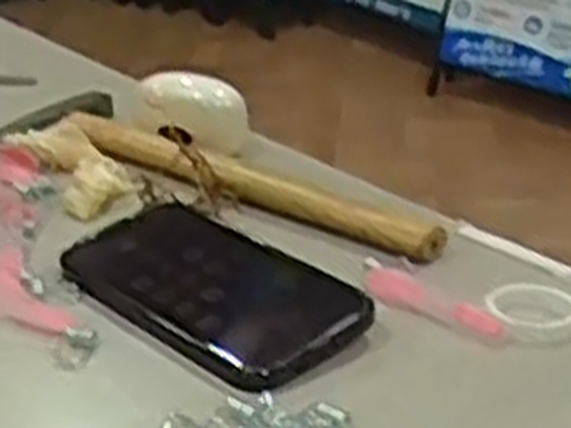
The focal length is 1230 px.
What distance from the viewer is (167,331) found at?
0.526 m

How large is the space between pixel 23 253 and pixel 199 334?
0.397 feet

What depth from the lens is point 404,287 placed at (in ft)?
1.818

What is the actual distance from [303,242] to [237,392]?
0.152m

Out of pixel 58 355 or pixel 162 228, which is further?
pixel 162 228

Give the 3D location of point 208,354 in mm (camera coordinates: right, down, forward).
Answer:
(-32, 58, 506)

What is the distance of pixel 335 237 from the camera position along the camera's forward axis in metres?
0.612

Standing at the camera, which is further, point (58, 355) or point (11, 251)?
point (11, 251)

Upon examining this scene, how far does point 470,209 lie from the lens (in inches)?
104.24

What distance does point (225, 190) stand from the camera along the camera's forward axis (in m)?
0.642

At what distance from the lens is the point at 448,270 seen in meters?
0.578

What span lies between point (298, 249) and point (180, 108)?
136mm

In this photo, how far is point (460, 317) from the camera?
527mm

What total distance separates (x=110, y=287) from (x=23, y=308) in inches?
1.59

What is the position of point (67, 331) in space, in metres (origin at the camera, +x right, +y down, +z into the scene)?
(-0.094, 0.051, 0.523)

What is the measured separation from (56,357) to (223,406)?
8.4 centimetres

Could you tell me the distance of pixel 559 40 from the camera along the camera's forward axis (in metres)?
2.891

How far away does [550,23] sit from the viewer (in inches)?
114.14

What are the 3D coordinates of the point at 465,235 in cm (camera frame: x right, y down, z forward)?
(8.8, 1.1, 61.4)

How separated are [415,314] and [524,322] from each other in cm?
4.6
